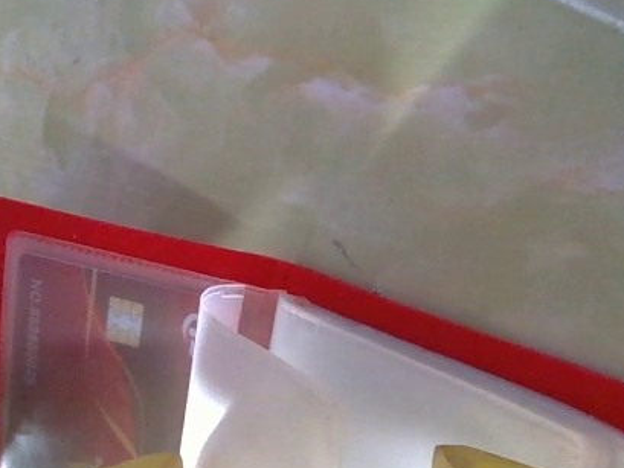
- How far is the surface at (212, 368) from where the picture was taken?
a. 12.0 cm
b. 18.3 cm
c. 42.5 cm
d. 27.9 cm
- a
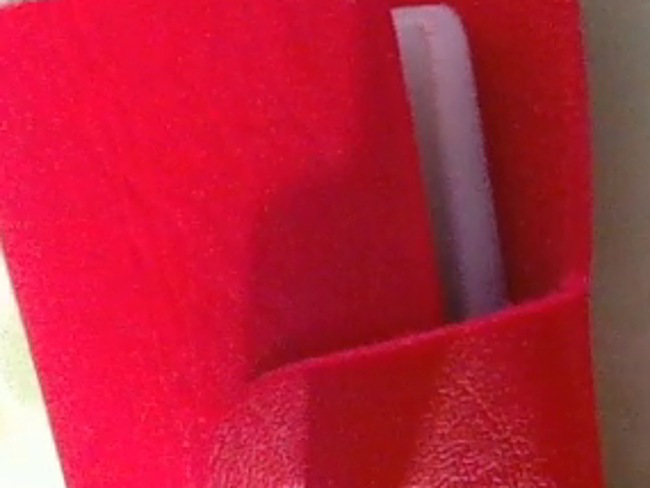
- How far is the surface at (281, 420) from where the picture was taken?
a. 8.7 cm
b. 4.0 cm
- a
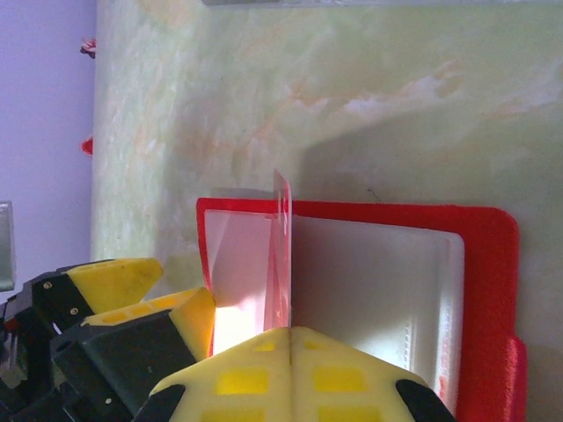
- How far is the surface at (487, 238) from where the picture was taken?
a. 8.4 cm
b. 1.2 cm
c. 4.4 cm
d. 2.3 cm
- a
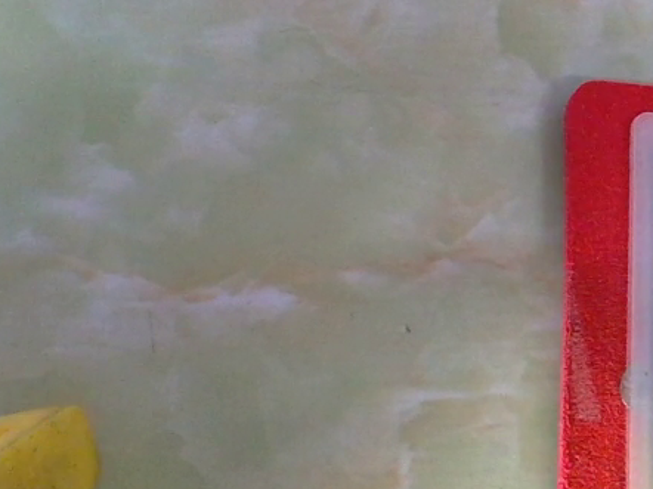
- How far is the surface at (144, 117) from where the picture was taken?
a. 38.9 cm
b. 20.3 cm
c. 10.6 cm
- c
